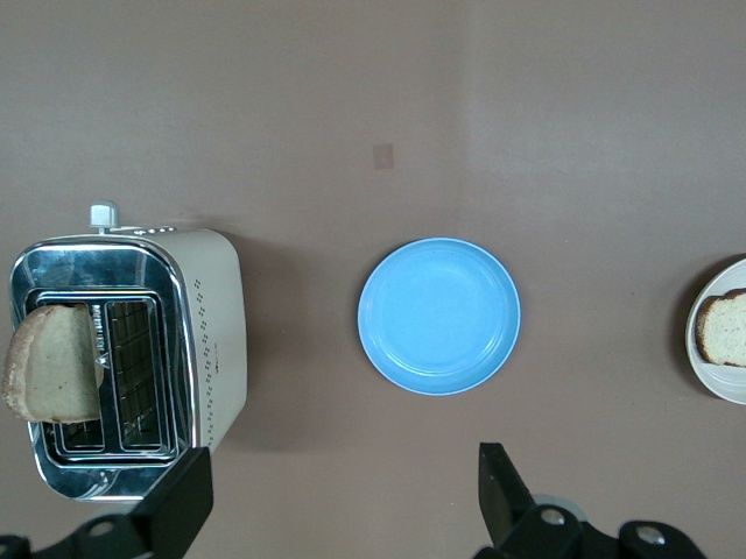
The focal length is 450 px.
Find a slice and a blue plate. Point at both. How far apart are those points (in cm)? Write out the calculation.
Slice: pixel (53, 377), depth ≈ 37.0 cm
Blue plate: pixel (438, 313), depth ≈ 56.6 cm
Gap across the image ≈ 34.8 cm
Depth gap = 56.6 − 37.0 = 19.6 cm
Distance = √(gap across the image² + depth gap²) = √(34.8² + 19.6²) = 39.9 cm
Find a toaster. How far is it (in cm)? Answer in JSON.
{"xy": [159, 288], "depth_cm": 38.1}
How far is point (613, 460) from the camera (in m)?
0.61
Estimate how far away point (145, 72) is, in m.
0.52
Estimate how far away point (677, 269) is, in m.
0.56
